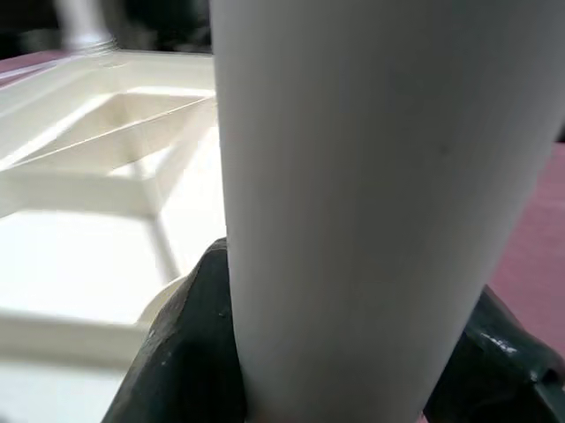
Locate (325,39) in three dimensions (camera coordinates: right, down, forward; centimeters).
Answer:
(0.5, -2.0, 4.3)

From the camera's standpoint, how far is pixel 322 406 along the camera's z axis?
0.058 meters

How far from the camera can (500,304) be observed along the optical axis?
6.3 centimetres

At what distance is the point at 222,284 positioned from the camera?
62mm

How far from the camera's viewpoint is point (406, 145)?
4.7 centimetres

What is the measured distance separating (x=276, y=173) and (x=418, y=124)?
20 mm

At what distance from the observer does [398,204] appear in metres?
0.050

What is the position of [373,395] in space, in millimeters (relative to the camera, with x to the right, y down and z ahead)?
(14, 30, 57)

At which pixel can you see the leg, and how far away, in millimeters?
(353,176), 49 millimeters

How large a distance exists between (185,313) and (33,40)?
0.972 metres

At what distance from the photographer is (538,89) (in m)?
0.044

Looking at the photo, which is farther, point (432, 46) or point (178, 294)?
point (178, 294)

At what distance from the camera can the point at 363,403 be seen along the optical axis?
0.057m

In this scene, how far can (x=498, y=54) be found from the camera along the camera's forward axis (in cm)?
4.1

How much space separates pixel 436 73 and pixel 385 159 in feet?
0.039
